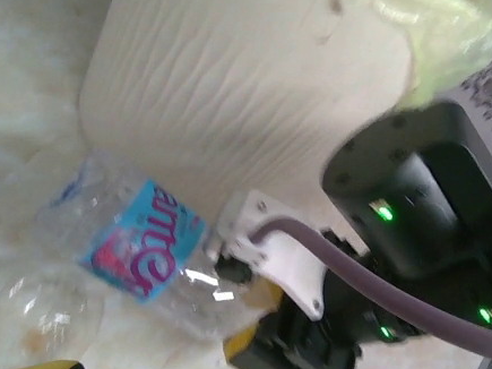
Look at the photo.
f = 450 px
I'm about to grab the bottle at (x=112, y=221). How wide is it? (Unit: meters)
0.065
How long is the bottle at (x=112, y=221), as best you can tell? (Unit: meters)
0.136
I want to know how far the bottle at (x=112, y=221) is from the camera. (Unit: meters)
0.262
